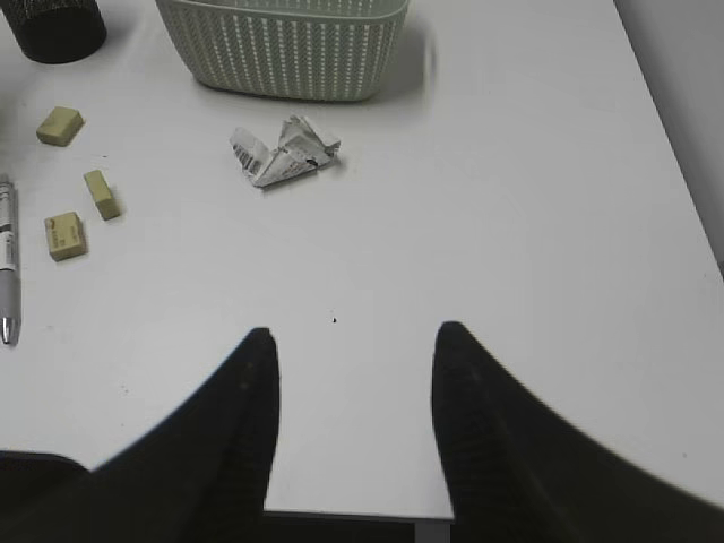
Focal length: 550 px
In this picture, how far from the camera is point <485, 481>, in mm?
about 83mm
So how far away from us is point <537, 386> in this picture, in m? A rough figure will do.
about 0.35m
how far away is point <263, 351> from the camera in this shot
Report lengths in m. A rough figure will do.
about 0.10m
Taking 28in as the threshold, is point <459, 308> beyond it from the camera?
no
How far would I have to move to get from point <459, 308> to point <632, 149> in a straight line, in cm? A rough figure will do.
about 23cm
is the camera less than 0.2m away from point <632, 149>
no
